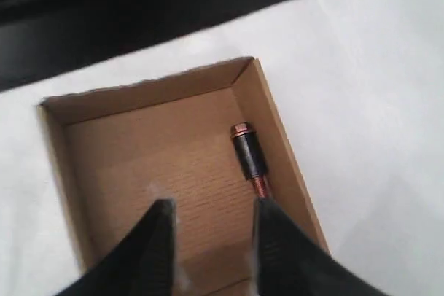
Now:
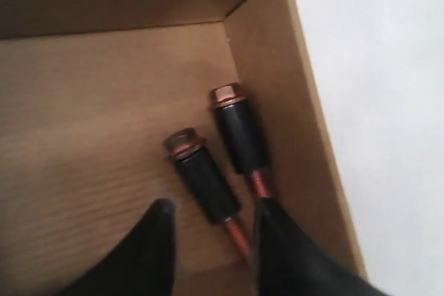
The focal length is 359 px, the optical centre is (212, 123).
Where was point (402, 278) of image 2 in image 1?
[353, 249]
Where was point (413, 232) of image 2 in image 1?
[358, 211]
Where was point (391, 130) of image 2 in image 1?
[334, 131]
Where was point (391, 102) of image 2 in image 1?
[333, 109]
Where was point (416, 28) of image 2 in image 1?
[348, 51]
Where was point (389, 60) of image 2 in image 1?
[329, 76]
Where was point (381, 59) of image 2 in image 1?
[322, 76]
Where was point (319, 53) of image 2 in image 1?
[273, 74]
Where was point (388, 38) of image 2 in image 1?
[326, 60]
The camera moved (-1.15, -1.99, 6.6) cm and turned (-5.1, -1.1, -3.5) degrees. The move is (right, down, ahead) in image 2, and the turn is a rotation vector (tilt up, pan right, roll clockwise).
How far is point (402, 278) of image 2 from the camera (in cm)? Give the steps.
Match in image 1: (353, 249)
Lens distortion: small
With the camera's turn undone = (353, 249) rotated by (5.1, 1.1, 3.5) degrees = (350, 223)
Disparity in y = 223 - 278 = -55 px
Pixels from centre = 223 - 123 = 100 px
Depth = (focal length × move down - pixels from centre × move ahead) / disparity = (359 × (-1.99) - 100 × 6.6) / (-55) = (-714.41 - 660) / (-55) = -1374.41 / (-55) = 25.0 cm
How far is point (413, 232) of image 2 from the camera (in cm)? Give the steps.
Match in image 1: (358, 211)
Lens distortion: small
With the camera's turn undone = (358, 211) rotated by (5.1, 1.1, 3.5) degrees = (359, 187)
Disparity in x = 359 - 413 = -54 px
Pixels from centre = 359 - 212 = 147 px
Depth = (focal length × move right - pixels from centre × move ahead) / disparity = (359 × (-1.15) - 147 × 6.6) / (-54) = (-412.85 - 970.2) / (-54) = -1383.05 / (-54) = 25.6 cm
